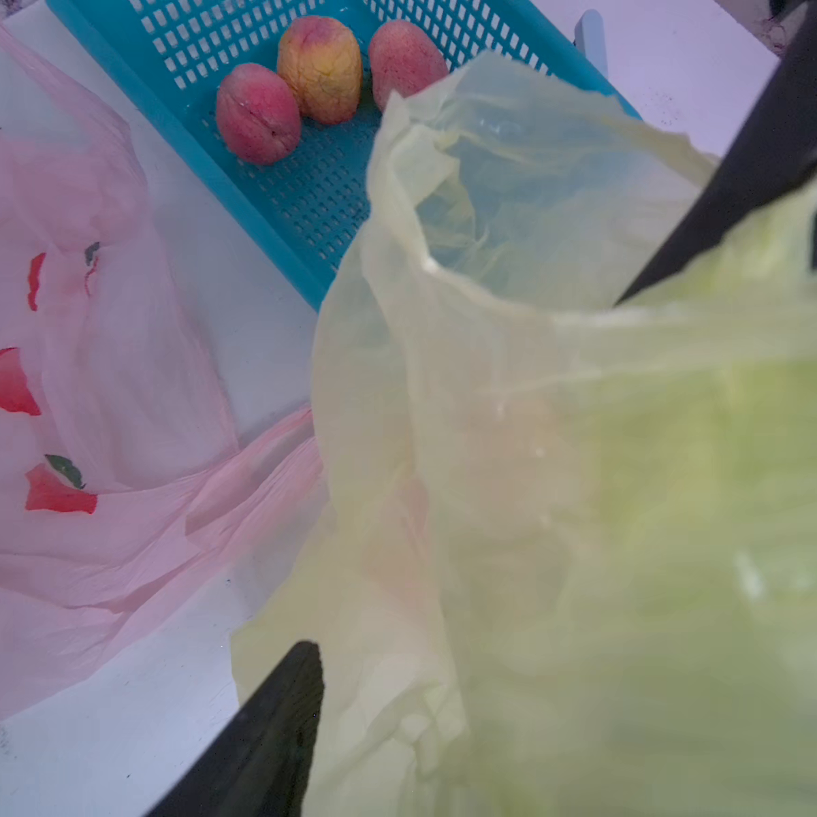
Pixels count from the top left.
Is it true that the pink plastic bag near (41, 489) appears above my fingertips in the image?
yes
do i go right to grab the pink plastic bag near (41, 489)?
no
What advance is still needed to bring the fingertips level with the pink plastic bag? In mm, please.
roughly 191 mm
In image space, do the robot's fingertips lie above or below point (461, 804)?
above
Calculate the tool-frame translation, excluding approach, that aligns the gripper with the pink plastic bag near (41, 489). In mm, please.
left: 286 mm / down: 102 mm
